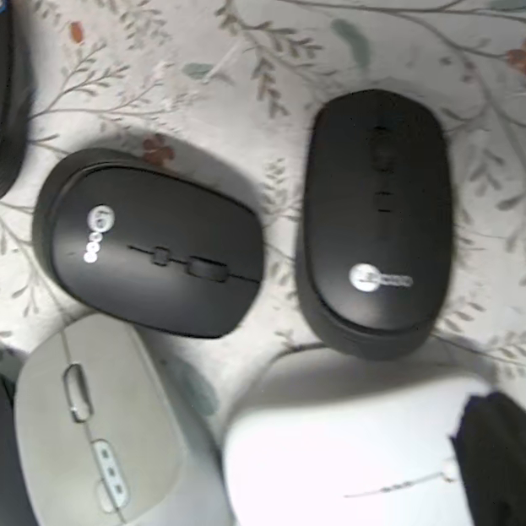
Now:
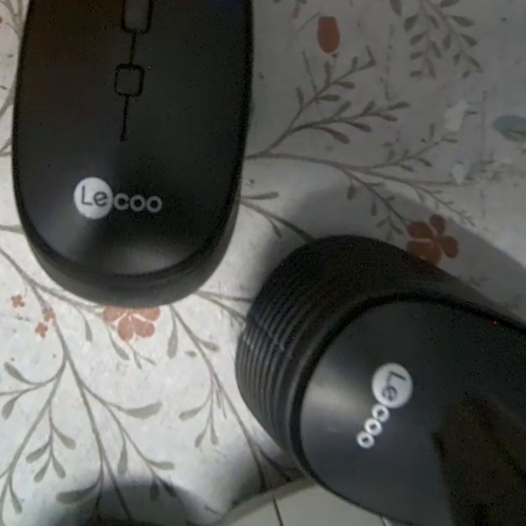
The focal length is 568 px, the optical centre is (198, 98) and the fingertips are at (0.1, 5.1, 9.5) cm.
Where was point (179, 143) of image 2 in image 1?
out of view
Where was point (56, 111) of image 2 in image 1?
out of view
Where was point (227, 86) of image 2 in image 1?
out of view
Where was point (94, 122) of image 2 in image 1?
out of view
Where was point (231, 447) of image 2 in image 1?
[47, 313]
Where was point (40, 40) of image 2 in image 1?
out of view
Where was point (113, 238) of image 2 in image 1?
out of view
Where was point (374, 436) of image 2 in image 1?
[95, 253]
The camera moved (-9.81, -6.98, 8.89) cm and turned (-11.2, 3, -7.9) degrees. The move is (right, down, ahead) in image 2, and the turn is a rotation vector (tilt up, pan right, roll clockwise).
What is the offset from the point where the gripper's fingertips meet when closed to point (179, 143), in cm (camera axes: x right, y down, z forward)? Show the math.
In image 1: out of view, so can't triangulate
Depth by eye ≈ 13.7 cm
Right of the camera = (x - centre x) · depth / focal length = (179 - 198) · 13.7 / 568 = -0.5 cm
Down from the camera = (y - centre y) · depth / focal length = (143 - 98) · 13.7 / 568 = 1.1 cm
From the fingertips = (right, down, depth) - fingertips = (-0.5, 1.1, 13.7) - (0.1, 5.1, 9.5) = (-0.6, -4.0, 4.2) cm
Between the fingers? no
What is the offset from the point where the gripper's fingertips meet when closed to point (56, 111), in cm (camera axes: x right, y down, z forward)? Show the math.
In image 1: out of view, so can't triangulate
Depth by eye ≈ 13.8 cm
Right of the camera = (x - centre x) · depth / focal length = (56 - 198) · 13.8 / 568 = -3.5 cm
Down from the camera = (y - centre y) · depth / focal length = (111 - 98) · 13.8 / 568 = 0.3 cm
From the fingertips = (right, down, depth) - fingertips = (-3.5, 0.3, 13.8) - (0.1, 5.1, 9.5) = (-3.6, -4.8, 4.3) cm
Between the fingers? no
